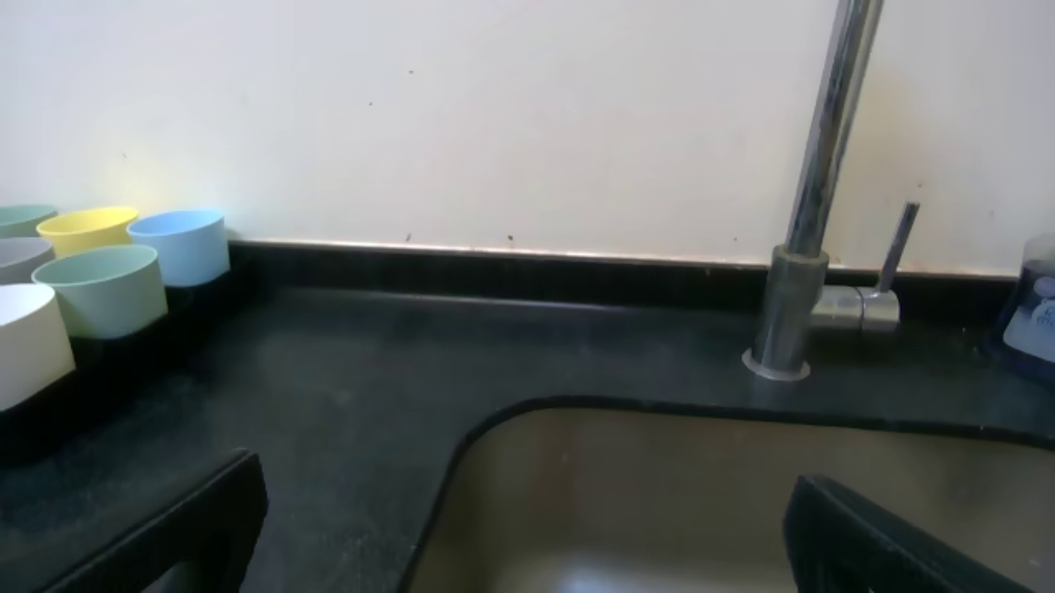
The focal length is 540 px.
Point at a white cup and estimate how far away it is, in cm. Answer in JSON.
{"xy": [35, 343], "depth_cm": 33.1}
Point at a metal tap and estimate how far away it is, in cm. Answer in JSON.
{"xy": [803, 305], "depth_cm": 37.7}
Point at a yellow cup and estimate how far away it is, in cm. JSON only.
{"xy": [78, 231], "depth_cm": 45.7}
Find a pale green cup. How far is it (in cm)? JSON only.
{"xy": [104, 280], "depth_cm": 37.4}
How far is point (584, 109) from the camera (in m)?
0.45
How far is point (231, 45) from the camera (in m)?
0.46
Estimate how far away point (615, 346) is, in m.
0.44
